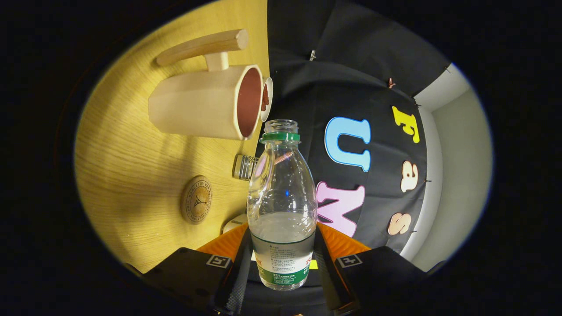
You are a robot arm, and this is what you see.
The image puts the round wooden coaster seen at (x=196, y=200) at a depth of 202 millimetres.
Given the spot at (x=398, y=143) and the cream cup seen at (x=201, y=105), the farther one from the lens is the spot at (x=398, y=143).
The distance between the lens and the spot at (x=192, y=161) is 205 millimetres.
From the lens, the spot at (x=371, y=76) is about 825 millimetres away.
